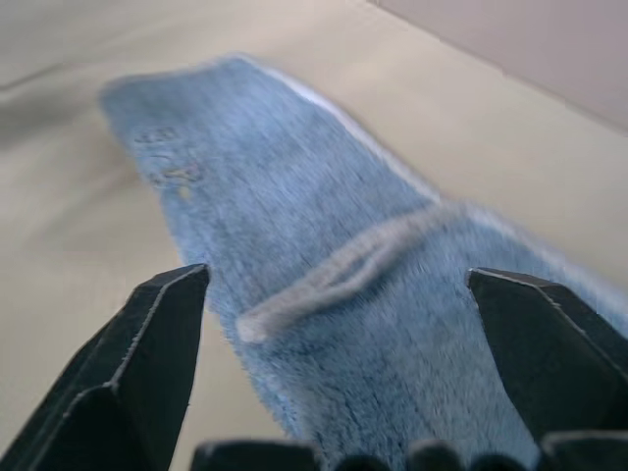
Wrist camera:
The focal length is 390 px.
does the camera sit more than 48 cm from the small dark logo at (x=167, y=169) no
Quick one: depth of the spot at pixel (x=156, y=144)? 23.8 cm
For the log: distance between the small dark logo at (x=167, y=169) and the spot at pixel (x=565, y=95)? 23.6 cm
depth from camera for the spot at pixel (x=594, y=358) 6.1 cm
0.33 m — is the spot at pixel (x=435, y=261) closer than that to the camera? yes
